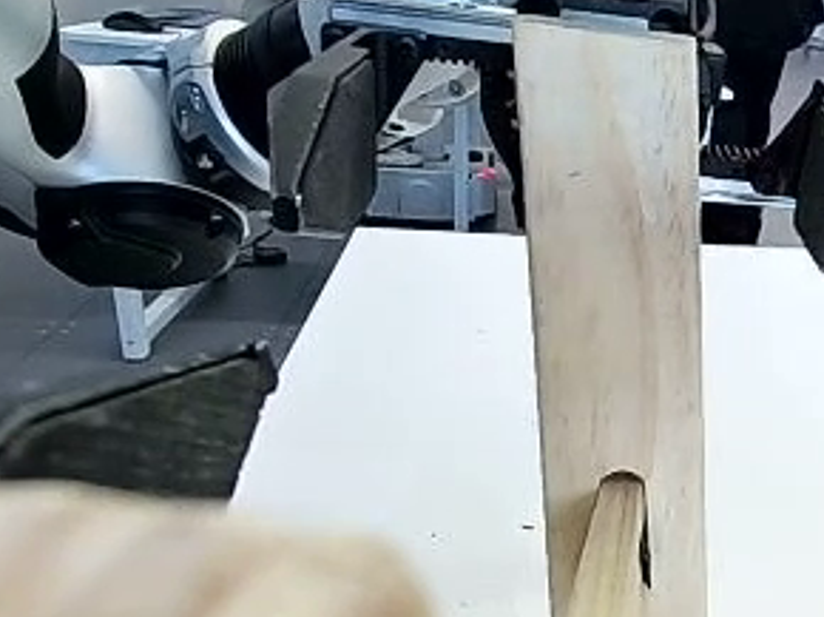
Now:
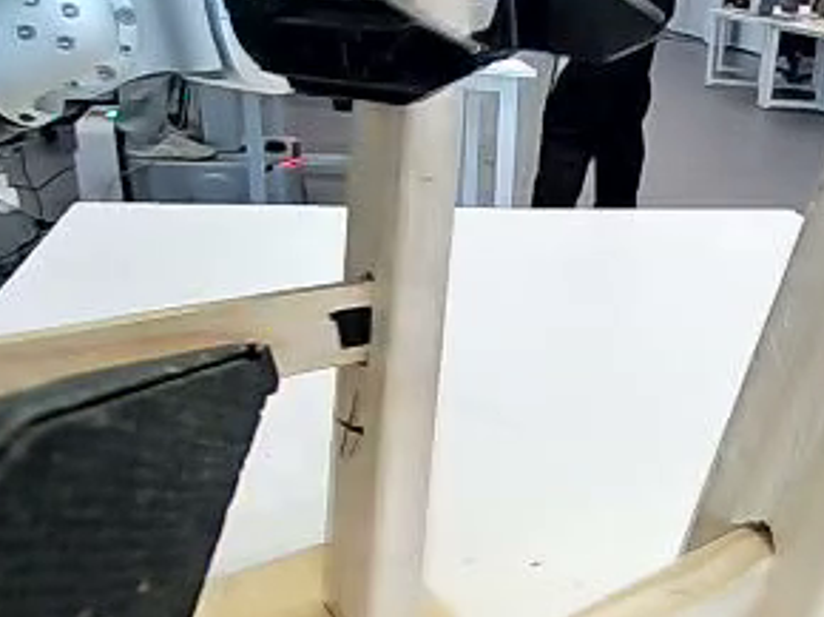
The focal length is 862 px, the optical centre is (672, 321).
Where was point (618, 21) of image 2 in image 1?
moved
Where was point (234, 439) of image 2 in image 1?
on the gripper
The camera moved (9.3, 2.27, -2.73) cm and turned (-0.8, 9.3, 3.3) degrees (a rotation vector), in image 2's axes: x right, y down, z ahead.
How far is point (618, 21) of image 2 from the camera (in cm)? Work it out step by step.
In image 1: it moved, so can't triangulate
Estimated depth ≈ 31.7 cm
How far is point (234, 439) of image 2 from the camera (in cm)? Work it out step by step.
In image 1: it moves with the camera, so can't triangulate
Estimated depth ≈ 9.1 cm
